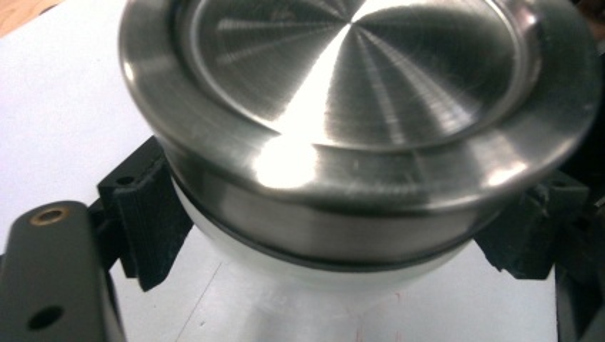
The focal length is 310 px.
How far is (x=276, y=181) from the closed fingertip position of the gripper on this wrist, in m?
0.060

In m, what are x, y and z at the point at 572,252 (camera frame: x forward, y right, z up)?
(0.067, 0.059, -0.018)

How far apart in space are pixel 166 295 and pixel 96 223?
0.433 feet

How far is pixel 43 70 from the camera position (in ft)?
0.899

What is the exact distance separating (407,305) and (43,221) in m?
0.184

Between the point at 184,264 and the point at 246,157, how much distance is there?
0.547 feet

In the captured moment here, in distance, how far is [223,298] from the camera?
18.3 centimetres

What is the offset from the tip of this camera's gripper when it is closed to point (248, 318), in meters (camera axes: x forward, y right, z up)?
(0.070, -0.036, -0.090)

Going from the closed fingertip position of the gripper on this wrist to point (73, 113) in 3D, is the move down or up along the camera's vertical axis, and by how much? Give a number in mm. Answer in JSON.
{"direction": "up", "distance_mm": 43}

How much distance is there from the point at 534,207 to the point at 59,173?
0.897 feet

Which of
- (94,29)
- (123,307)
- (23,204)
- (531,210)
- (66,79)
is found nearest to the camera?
(531,210)

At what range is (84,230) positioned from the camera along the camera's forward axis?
6.3 centimetres

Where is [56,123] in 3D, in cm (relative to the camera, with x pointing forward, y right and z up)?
(24.4, -19.6, 3.8)

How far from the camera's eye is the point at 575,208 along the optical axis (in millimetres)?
69

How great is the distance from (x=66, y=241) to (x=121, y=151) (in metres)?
0.198

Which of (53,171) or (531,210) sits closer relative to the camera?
(531,210)

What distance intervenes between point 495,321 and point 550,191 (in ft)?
0.521

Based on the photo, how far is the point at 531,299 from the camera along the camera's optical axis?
19.4cm

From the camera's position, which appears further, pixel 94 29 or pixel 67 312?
pixel 94 29

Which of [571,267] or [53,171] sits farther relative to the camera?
[53,171]

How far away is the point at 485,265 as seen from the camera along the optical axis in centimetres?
20.4

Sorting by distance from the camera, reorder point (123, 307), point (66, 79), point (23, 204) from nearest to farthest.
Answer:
point (123, 307)
point (23, 204)
point (66, 79)

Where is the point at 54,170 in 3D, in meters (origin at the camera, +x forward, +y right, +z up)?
(0.222, -0.179, 0.001)

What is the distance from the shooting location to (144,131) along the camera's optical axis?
245mm

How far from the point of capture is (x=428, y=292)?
19.2cm

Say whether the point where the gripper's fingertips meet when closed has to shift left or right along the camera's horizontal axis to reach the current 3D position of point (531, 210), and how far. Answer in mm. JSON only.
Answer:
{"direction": "right", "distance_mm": 48}

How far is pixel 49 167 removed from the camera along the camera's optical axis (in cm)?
22.3
